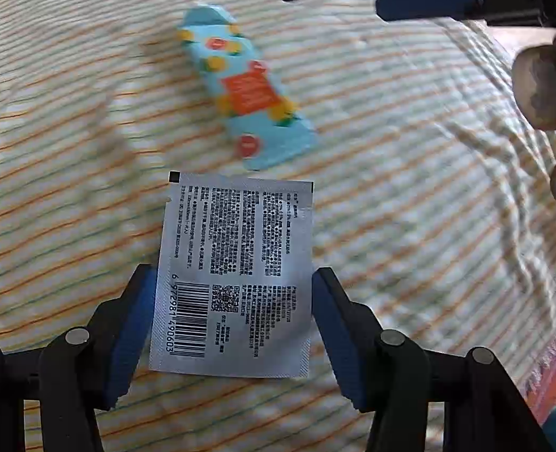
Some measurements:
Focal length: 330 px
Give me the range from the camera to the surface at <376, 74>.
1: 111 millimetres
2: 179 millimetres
2

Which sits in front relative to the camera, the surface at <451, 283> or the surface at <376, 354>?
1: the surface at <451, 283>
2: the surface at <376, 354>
2

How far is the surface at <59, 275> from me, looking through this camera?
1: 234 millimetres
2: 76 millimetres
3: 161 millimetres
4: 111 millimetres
4

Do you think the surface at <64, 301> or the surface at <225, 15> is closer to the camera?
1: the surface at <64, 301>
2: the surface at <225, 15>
1

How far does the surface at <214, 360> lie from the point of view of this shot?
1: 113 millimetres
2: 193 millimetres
1

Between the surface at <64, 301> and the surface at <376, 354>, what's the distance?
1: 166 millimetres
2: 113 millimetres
2

